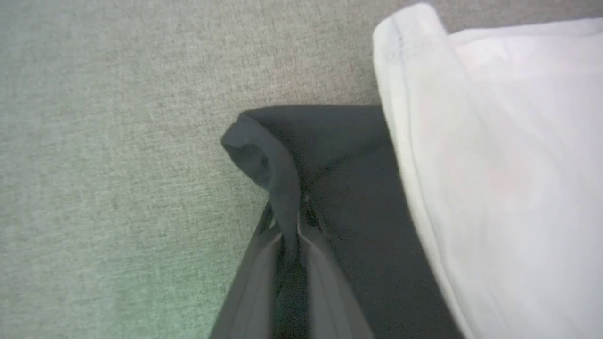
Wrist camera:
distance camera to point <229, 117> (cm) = 10
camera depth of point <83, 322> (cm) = 9
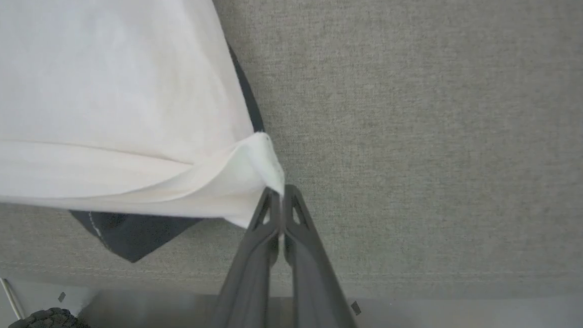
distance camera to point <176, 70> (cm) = 13
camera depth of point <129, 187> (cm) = 11
